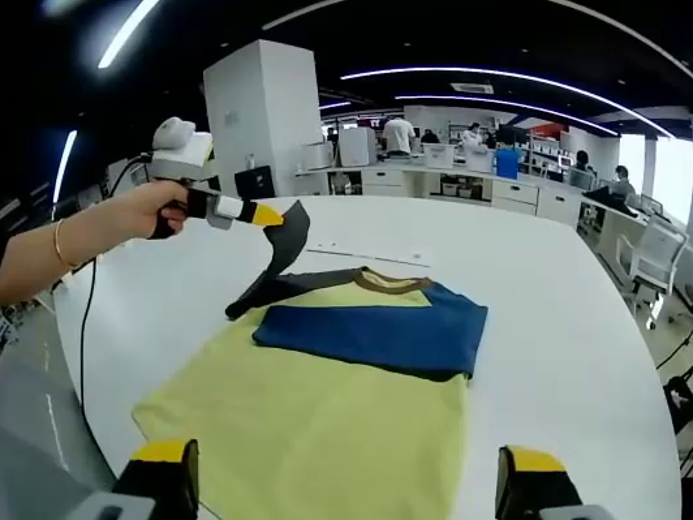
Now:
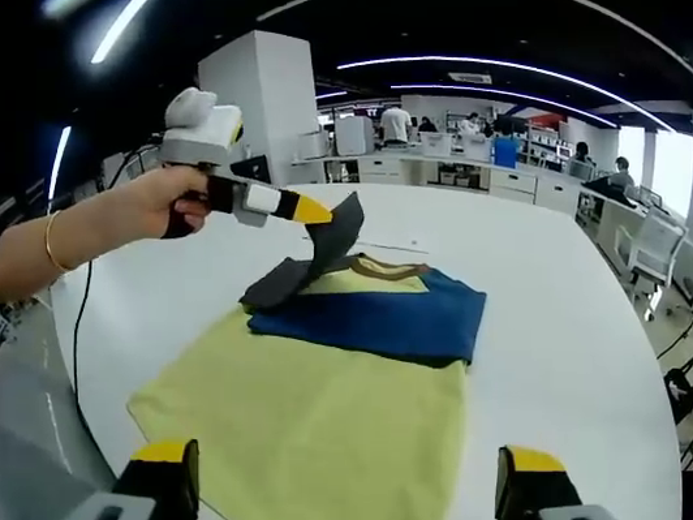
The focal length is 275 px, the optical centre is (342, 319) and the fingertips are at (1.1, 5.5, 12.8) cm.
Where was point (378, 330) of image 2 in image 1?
[380, 343]
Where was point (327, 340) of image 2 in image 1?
[330, 353]
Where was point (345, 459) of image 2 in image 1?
[348, 469]
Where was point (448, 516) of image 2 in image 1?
out of view
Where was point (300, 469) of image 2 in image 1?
[303, 478]
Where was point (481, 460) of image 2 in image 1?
[481, 471]
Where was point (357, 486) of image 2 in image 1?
[359, 496]
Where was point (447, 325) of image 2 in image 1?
[448, 338]
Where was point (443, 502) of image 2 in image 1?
[443, 511]
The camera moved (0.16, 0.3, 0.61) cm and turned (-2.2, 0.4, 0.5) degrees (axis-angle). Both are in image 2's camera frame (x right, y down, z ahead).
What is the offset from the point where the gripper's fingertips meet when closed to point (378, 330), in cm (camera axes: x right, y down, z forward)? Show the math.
Same point in image 1: (380, 343)
Lens distortion: small
With the camera's turn undone = (380, 343) rotated by (2.2, -0.4, -0.5) degrees = (378, 332)
Parallax in y = 332 - 330 = 2 px, too small to triangulate
Depth by eye: about 32.8 cm
Right of the camera = (x - centre x) * depth / focal length = (378 - 342) * 32.8 / 275 = 4.3 cm
Down from the camera = (y - centre y) * depth / focal length = (330 - 319) * 32.8 / 275 = 1.3 cm
Offset = (right, down, depth) - fingertips = (4.3, 1.3, 32.8) - (1.1, 5.5, 12.8) = (3.2, -4.2, 20.0) cm
Would the fingertips close on that exact spot? no
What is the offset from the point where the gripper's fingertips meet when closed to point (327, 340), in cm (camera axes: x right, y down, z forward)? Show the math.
Same point in image 1: (330, 353)
Lens distortion: small
With the camera's turn undone = (330, 353) rotated by (2.2, -0.4, -0.5) degrees = (328, 342)
Parallax in y = 342 - 340 = 2 px, too small to triangulate
Depth by eye: about 32.4 cm
Right of the camera = (x - centre x) * depth / focal length = (327 - 342) * 32.4 / 275 = -1.8 cm
Down from the camera = (y - centre y) * depth / focal length = (340 - 319) * 32.4 / 275 = 2.5 cm
Offset = (right, down, depth) - fingertips = (-1.8, 2.5, 32.4) - (1.1, 5.5, 12.8) = (-2.9, -3.0, 19.6) cm
Would the fingertips close on that exact spot? no
